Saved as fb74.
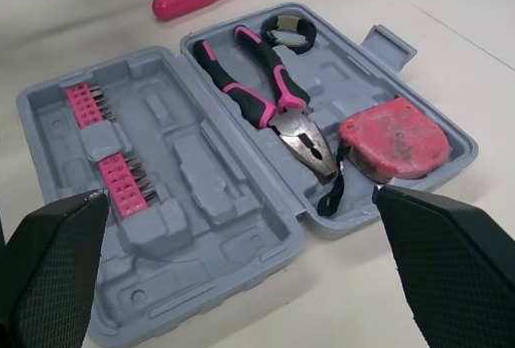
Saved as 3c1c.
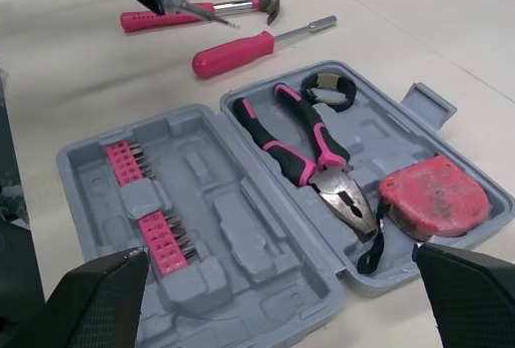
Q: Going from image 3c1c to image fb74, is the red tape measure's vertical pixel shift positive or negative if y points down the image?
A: negative
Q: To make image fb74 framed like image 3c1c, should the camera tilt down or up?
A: up
